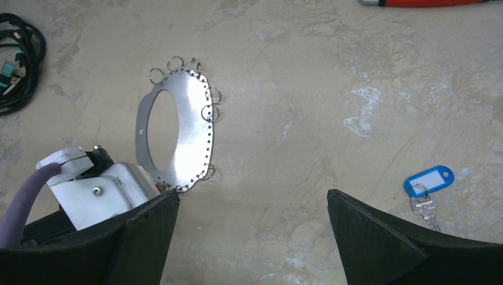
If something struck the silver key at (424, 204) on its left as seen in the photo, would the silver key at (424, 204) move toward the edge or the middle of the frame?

the edge

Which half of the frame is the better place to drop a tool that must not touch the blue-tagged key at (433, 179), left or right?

left

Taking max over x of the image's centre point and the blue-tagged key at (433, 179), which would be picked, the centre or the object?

the object

